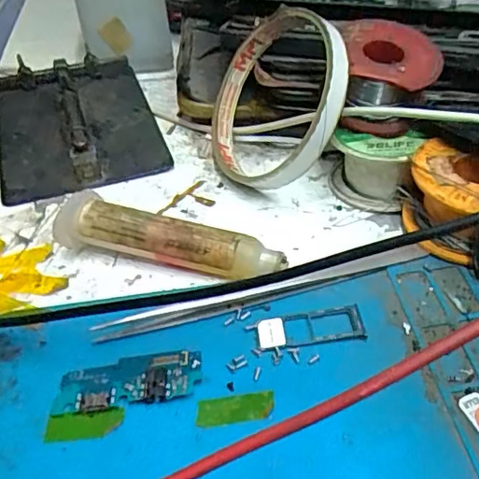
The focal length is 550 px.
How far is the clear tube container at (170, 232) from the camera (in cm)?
22.0
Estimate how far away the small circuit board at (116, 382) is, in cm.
18.1
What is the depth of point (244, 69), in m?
0.251
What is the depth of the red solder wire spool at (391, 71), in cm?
25.3
